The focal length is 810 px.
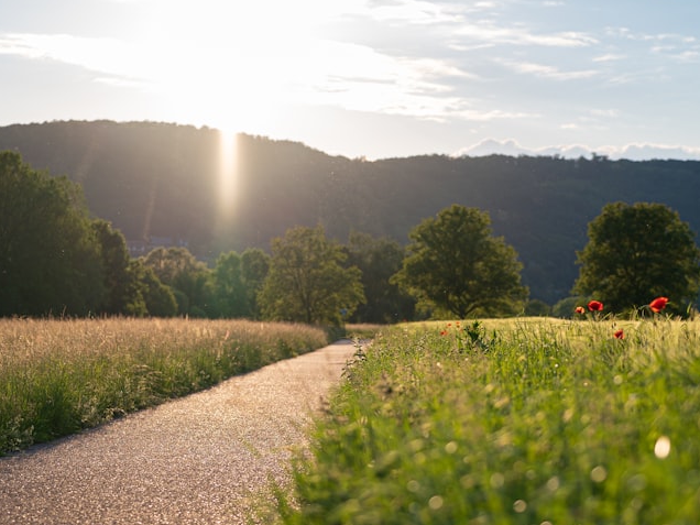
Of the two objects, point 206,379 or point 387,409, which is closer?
point 387,409

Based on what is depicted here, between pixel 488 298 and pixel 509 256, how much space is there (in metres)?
3.58

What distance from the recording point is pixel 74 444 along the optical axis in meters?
9.37

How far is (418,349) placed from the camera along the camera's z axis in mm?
9248

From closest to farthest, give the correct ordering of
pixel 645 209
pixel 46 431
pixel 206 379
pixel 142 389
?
pixel 46 431, pixel 142 389, pixel 206 379, pixel 645 209

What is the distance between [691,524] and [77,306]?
172 feet

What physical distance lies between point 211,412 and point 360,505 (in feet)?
28.8

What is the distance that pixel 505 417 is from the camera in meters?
3.90

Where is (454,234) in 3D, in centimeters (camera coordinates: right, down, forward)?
(703, -185, 5430)

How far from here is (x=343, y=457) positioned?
4.56 meters

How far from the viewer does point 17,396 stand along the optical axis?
9886mm

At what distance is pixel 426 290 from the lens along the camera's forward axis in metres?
54.3

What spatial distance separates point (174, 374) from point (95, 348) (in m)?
1.50

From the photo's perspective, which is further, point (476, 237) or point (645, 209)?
point (476, 237)

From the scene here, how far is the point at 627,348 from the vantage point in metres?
5.94

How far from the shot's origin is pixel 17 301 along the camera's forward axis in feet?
162

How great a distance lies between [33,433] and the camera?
9.58 meters

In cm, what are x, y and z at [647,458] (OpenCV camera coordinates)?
(102, 67, 271)

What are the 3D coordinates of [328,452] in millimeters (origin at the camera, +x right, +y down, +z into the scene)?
(-119, 1111, 4794)

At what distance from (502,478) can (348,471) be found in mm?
1506

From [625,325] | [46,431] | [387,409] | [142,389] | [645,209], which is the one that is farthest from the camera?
[645,209]

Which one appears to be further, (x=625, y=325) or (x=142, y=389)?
(x=142, y=389)

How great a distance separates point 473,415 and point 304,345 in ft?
94.8
